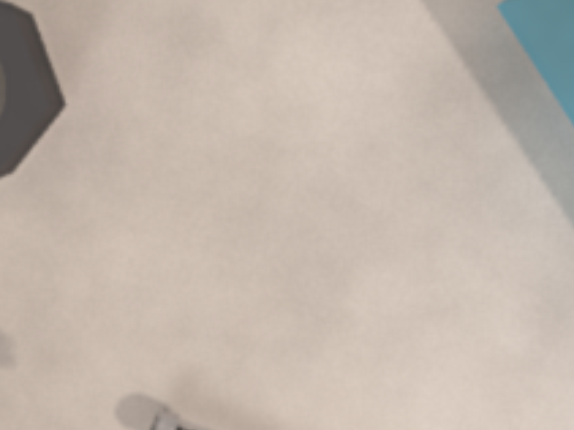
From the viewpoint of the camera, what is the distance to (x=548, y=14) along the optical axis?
16.7 centimetres

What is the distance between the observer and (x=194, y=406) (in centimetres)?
19.5

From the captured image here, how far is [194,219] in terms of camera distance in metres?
0.19

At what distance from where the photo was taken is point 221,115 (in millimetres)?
184
